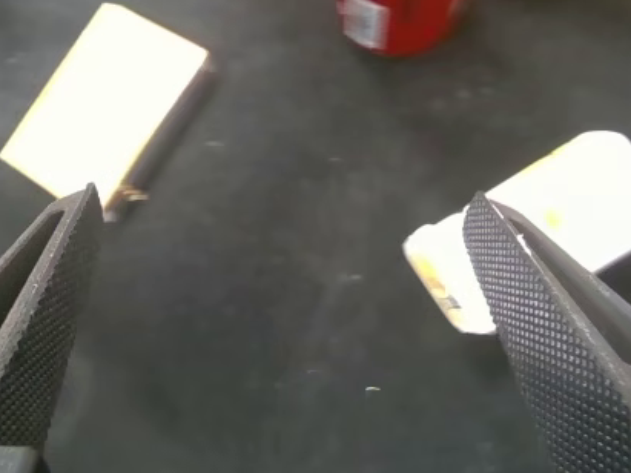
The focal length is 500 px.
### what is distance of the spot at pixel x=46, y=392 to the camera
From the viewpoint of this photo, the spot at pixel x=46, y=392 is 85 mm away.

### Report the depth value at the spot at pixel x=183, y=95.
From the viewpoint of this photo, the spot at pixel x=183, y=95 is 238 mm away.

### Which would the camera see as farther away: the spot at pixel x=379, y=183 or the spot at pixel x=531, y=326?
Depth comparison of the spot at pixel x=379, y=183 and the spot at pixel x=531, y=326: the farther is the spot at pixel x=379, y=183.

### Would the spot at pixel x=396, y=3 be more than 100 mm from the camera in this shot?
yes

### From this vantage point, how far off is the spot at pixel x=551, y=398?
By my estimate, the spot at pixel x=551, y=398 is 97 mm from the camera.

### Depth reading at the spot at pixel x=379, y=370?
The range from the camera to the spot at pixel x=379, y=370 is 220 mm.

